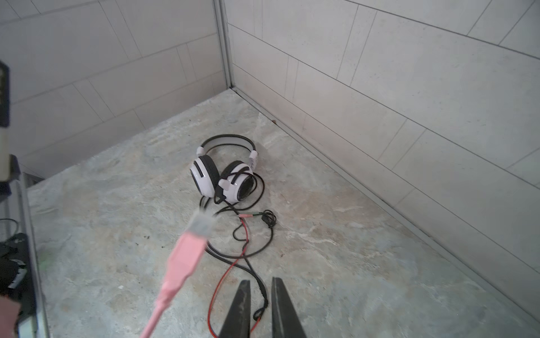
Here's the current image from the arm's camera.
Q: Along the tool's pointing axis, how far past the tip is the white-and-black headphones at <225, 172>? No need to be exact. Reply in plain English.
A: The forward distance from the fingertips along the approach axis to the white-and-black headphones at <225, 172> is 34 cm.
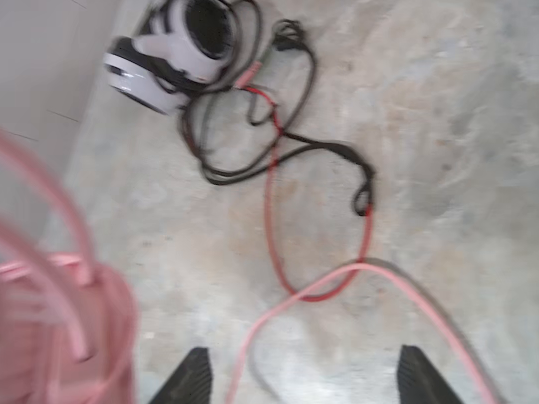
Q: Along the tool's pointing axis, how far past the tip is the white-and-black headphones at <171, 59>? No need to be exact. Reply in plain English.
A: The forward distance from the fingertips along the approach axis to the white-and-black headphones at <171, 59> is 31 cm.
